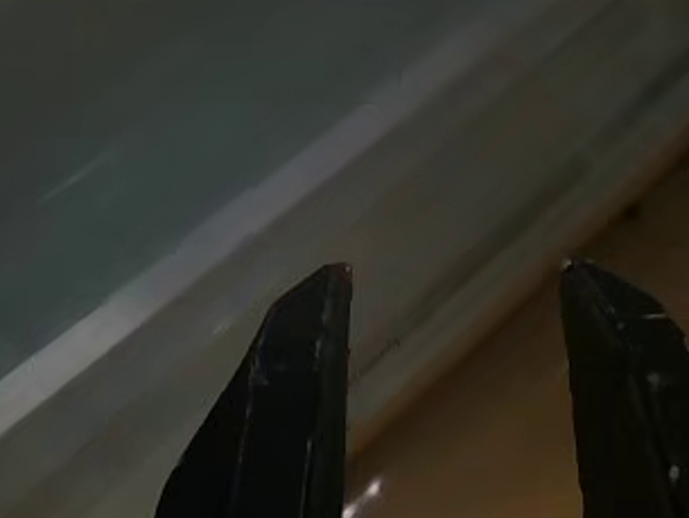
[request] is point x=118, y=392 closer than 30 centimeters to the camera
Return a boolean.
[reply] true
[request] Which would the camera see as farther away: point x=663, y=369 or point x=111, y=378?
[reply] point x=111, y=378
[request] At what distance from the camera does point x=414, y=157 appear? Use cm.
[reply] 26.2 centimeters
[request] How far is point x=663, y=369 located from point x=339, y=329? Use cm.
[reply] 3.3 centimeters
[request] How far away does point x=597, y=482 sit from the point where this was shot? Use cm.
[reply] 9.0 centimeters
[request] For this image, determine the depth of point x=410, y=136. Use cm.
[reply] 25.1 centimeters
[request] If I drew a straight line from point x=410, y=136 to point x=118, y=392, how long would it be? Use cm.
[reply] 10.1 centimeters
